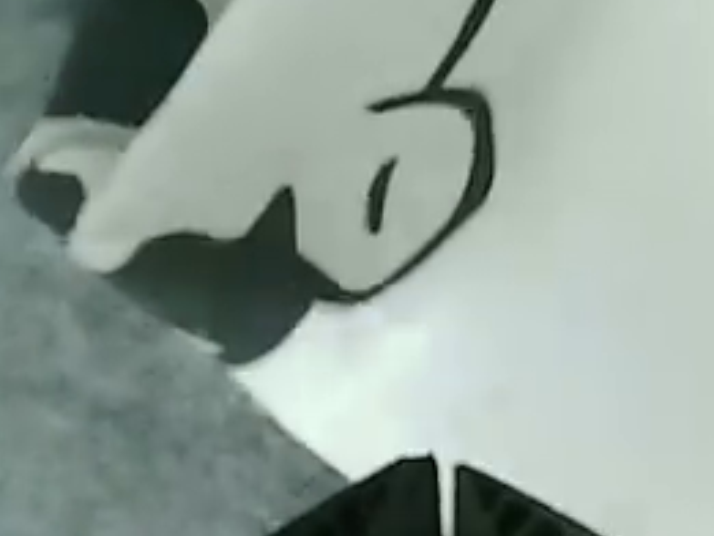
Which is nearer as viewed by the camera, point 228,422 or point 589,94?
point 589,94

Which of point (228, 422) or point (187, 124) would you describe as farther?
point (228, 422)

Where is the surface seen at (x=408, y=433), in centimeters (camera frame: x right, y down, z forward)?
(0.7, 2.3, 17.3)

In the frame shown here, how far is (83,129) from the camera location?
0.150 m

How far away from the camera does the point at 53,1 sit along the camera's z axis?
158mm

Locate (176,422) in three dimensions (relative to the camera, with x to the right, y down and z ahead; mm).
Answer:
(-25, 22, 178)

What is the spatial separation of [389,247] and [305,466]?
1.44 inches

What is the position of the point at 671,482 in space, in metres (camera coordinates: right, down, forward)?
(0.044, 0.030, 0.168)

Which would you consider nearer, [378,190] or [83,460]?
[378,190]

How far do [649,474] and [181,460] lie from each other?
66mm

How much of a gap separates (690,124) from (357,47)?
43 millimetres

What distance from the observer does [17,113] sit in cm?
16.4

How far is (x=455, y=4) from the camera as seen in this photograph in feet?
0.490

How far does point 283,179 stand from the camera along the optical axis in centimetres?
15.4

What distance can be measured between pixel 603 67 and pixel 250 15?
1.71 inches

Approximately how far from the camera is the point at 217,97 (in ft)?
0.480

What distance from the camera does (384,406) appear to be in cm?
17.3

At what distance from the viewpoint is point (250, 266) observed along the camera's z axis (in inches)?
6.15

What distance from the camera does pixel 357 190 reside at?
0.518 feet

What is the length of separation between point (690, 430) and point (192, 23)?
3.35 inches

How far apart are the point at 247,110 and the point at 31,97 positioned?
1.25 inches
